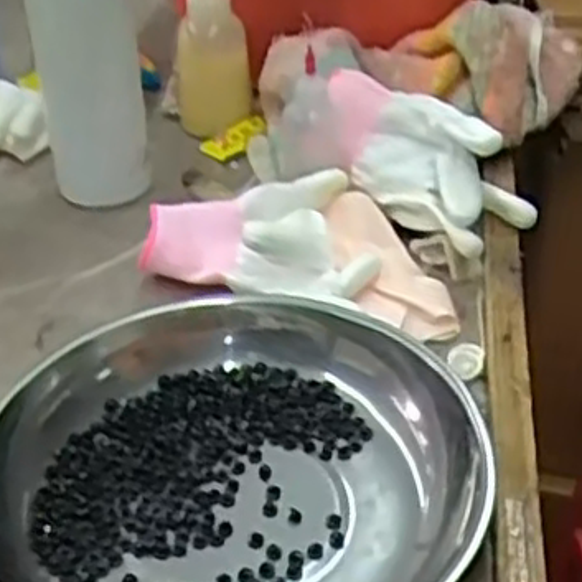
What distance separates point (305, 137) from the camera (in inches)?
25.40

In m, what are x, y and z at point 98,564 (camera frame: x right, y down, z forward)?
(-0.085, 0.120, 0.436)

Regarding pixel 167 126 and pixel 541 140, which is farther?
pixel 167 126

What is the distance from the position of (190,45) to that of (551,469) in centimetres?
46.8

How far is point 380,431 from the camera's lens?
0.492 metres

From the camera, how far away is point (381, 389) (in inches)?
18.80

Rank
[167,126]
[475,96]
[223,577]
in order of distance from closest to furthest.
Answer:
[223,577] < [475,96] < [167,126]

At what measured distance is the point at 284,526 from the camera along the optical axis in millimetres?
453

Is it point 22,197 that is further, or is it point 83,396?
point 22,197

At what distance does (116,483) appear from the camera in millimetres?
473

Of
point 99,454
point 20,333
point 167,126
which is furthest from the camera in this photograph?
point 167,126

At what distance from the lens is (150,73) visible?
0.810 meters

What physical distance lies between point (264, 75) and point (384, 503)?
386 millimetres

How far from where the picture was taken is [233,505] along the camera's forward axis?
1.516 ft

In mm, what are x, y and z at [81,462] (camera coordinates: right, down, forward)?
(-102, 83, 486)

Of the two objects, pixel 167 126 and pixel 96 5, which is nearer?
pixel 96 5

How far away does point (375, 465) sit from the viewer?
1.578 feet

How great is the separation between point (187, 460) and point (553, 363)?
399 mm

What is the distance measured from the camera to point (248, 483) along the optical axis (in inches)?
18.67

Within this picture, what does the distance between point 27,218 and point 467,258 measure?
28.9 cm

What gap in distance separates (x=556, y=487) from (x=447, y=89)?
0.401 metres

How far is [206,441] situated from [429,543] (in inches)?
4.90

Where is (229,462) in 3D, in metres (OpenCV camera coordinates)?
(-0.030, 0.083, 0.486)
